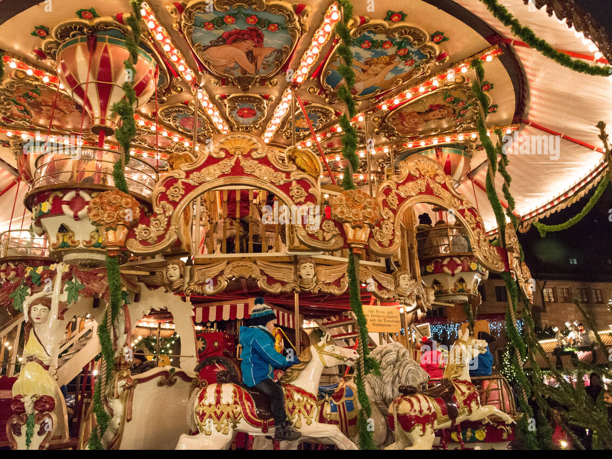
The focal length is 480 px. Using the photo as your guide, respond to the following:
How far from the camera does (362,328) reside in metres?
4.66

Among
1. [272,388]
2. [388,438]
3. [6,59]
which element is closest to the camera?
[272,388]

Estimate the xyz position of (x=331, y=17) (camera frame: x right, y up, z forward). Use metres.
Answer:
(0.36, 3.06, 6.97)

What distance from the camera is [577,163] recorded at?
32.6ft

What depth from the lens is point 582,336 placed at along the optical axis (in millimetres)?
19718

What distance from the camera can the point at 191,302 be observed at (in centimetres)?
868

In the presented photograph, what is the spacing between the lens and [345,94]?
16.5 feet

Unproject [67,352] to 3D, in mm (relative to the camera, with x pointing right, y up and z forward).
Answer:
(-4826, -2499, 9441)

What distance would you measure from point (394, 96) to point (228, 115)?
3.31 meters

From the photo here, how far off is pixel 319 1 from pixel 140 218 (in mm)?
3984

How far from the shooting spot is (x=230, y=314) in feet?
28.7

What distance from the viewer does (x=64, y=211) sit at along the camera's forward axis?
595 centimetres

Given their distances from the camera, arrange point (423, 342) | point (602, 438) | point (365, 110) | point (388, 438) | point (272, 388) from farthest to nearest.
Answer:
point (423, 342) > point (365, 110) > point (388, 438) > point (272, 388) > point (602, 438)

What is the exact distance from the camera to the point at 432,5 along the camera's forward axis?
6.88m

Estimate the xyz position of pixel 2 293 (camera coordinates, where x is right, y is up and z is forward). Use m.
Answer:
(-4.45, -0.94, 6.83)

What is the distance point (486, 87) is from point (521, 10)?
8.02 feet

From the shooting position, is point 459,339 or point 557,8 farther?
point 459,339

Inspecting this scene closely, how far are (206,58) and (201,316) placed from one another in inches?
181

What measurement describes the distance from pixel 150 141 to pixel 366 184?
5.88 meters

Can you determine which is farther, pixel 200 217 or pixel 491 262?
pixel 200 217

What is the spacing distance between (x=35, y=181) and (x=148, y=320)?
212 inches

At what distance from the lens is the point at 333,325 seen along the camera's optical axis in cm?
1101

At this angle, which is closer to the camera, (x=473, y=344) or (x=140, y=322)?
(x=473, y=344)
